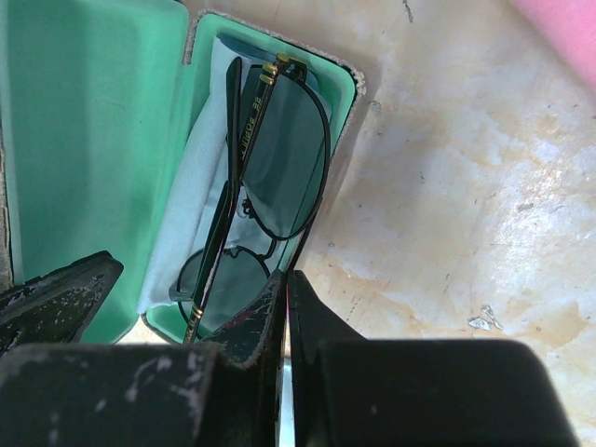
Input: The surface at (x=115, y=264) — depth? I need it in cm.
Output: About 13.1cm from the camera.
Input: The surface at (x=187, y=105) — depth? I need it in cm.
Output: I'd say 14.6cm.
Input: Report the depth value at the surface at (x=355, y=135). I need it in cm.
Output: Depth: 13.8cm.
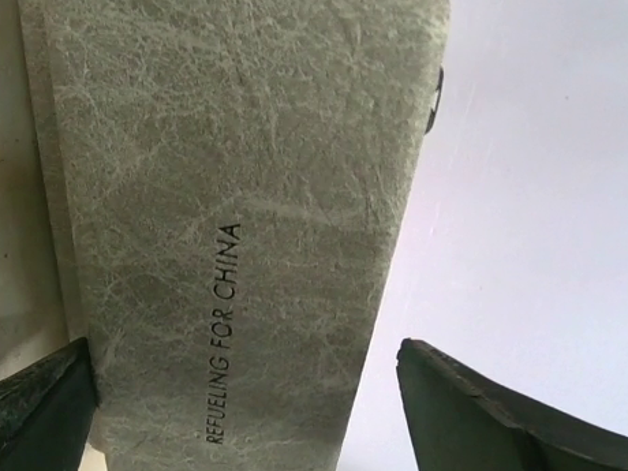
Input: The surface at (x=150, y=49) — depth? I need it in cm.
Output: About 9.1cm from the camera.
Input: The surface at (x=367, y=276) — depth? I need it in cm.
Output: I'd say 11.0cm.
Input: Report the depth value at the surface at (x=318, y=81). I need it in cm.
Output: Depth: 9.2cm.
